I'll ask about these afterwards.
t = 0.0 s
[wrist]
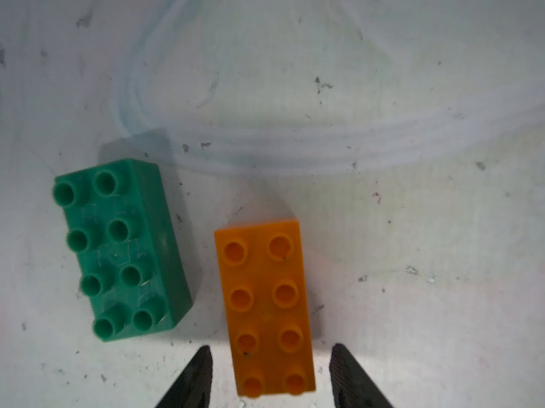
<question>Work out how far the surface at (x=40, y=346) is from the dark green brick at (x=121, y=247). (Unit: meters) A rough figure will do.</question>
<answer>0.09 m</answer>
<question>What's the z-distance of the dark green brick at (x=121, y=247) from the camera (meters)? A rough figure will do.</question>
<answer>0.09 m</answer>
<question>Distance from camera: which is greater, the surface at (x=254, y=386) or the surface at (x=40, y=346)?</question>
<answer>the surface at (x=40, y=346)</answer>
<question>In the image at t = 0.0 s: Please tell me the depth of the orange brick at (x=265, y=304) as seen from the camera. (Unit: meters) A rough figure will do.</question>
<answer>0.08 m</answer>
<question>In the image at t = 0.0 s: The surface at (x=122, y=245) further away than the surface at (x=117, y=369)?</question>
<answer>no</answer>
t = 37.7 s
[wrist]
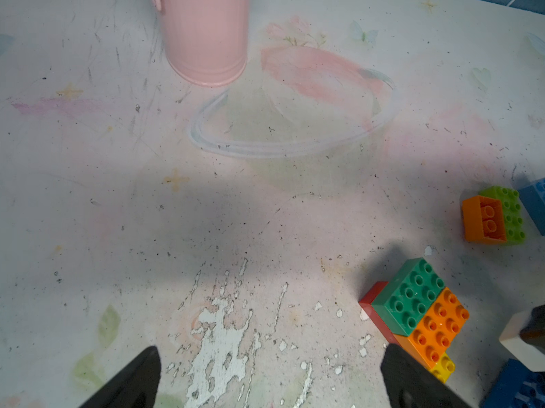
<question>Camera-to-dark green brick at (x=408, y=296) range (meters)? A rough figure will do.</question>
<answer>0.20 m</answer>
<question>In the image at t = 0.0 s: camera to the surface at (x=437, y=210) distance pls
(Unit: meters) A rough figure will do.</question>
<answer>0.10 m</answer>
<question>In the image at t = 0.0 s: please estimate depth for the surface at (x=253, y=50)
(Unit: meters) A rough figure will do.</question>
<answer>0.10 m</answer>
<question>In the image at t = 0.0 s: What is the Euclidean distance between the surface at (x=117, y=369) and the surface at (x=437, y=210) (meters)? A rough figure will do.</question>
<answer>0.17 m</answer>
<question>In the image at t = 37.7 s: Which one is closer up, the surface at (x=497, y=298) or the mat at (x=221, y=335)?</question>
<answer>the mat at (x=221, y=335)</answer>
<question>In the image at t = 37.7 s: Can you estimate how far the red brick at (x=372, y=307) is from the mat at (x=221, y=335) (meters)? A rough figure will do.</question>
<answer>0.14 m</answer>
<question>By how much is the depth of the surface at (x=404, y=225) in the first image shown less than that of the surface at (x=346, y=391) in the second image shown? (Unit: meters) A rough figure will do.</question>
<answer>0.11 m</answer>
